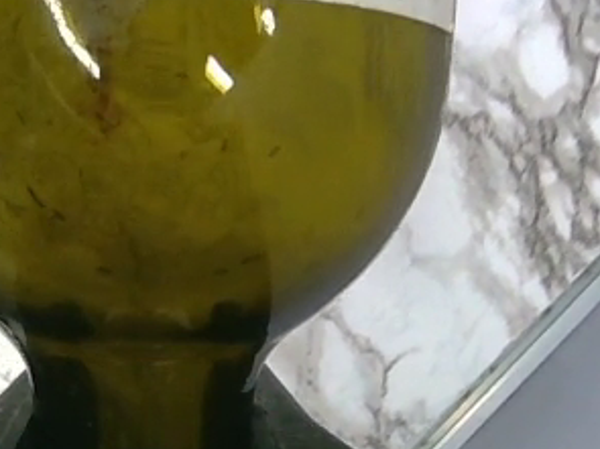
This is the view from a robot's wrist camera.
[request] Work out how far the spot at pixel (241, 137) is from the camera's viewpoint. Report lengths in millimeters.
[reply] approx. 80mm
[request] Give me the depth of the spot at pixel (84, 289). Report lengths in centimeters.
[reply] approx. 8.4cm
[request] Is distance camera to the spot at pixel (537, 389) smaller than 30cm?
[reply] no
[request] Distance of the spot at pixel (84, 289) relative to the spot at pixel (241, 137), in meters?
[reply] approx. 0.024m
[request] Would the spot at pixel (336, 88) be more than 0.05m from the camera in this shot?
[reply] yes
